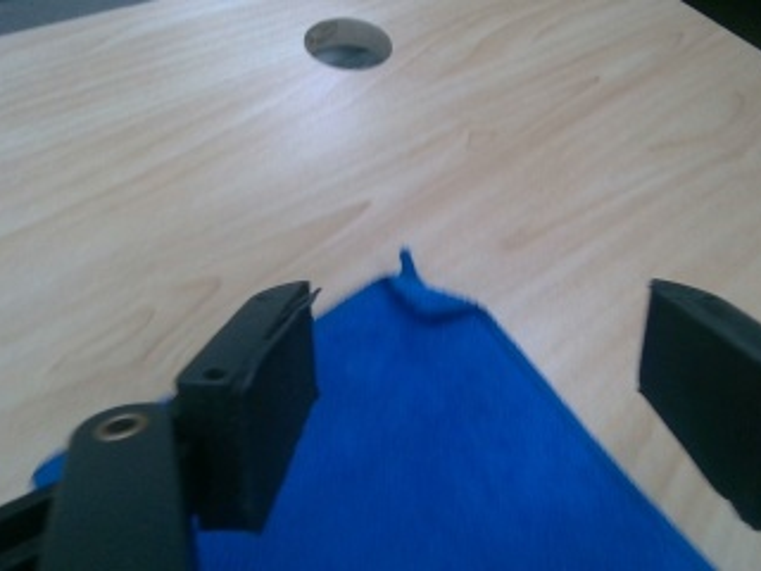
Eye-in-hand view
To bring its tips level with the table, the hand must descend 0.08 m.
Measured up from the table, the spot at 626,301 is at 0.00 m.
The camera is 0.18 m above the table.
